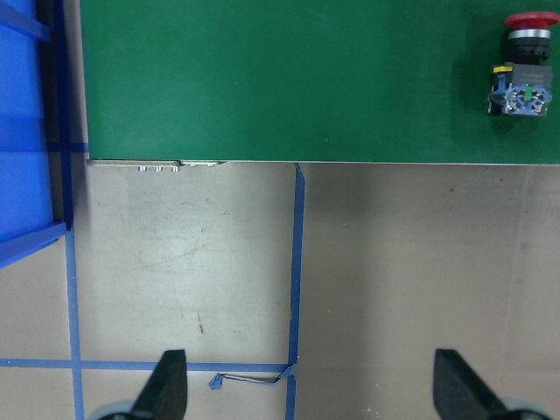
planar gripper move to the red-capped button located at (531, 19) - 7.2 inches to the right and 7.5 inches up
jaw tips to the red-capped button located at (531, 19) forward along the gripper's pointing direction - 7.2 inches
